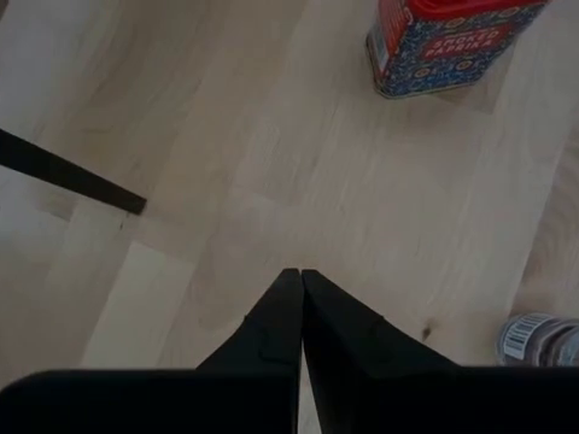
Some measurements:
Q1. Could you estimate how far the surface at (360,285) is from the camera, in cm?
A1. 22.5

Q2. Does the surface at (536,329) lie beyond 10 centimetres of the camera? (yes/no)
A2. Yes.

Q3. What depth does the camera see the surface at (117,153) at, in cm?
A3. 24.0

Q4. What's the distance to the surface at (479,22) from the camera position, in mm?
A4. 173

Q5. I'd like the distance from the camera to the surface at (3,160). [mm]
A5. 122

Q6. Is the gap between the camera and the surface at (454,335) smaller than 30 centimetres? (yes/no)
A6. Yes.

